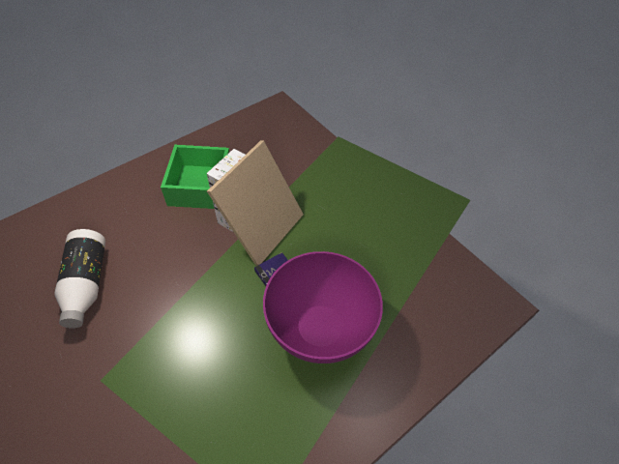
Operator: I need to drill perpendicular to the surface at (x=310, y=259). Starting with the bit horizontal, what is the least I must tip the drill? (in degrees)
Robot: ~9°.
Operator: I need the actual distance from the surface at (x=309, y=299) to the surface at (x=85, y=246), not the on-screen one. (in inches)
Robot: ~13.5 inches.
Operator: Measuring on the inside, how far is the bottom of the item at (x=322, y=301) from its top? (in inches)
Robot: ~3.0 inches.
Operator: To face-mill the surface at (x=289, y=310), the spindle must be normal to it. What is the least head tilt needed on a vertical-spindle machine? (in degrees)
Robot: ~44°.
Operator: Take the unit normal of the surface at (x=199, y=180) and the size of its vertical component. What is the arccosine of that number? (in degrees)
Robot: ~0°.
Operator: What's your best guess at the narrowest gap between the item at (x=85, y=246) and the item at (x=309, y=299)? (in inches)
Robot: ~10.0 inches.
